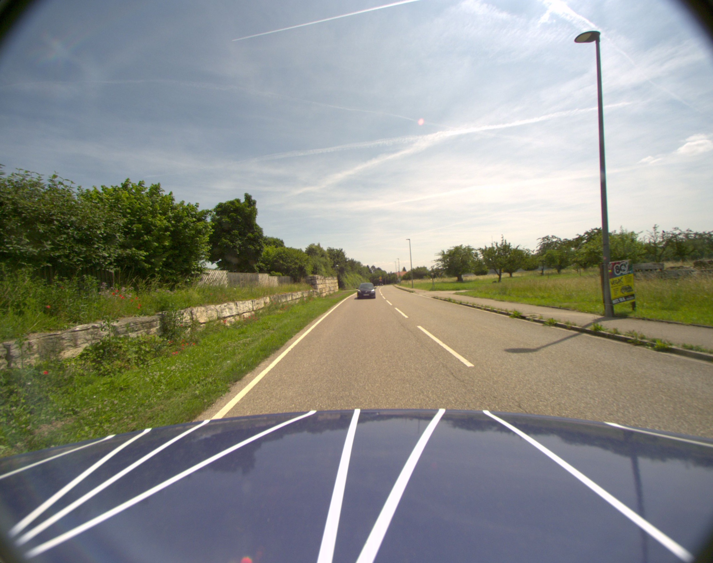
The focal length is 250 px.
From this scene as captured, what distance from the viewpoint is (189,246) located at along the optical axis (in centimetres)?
961

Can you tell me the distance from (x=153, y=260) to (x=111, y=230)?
161 cm

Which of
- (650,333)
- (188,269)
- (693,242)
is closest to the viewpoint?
(650,333)

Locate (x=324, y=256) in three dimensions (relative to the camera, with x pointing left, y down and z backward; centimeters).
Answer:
(471, -386, -3534)

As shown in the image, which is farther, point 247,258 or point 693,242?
point 693,242

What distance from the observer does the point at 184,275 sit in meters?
9.93

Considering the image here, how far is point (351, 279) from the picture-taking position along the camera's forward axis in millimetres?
64177

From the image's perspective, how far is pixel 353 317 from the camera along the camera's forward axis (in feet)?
38.9

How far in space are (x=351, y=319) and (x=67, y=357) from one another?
824cm

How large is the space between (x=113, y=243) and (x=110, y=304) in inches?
93.0

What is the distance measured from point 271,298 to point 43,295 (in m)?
8.72

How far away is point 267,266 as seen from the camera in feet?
92.9

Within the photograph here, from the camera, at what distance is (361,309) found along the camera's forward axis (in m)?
14.7

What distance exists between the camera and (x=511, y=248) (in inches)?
1315

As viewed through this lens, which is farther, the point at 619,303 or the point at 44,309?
the point at 619,303

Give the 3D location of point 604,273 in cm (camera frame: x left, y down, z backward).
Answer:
(-721, -32, -733)

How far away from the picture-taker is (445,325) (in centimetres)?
869

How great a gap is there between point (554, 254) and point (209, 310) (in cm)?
5774

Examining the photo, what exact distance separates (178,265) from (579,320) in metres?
13.7

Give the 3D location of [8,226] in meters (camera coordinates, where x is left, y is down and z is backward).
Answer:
(6.93, -1.14, -4.96)

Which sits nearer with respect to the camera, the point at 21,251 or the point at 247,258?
the point at 21,251

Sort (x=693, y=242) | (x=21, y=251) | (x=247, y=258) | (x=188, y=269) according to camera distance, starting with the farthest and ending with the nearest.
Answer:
1. (x=693, y=242)
2. (x=247, y=258)
3. (x=188, y=269)
4. (x=21, y=251)

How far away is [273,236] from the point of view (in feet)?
131
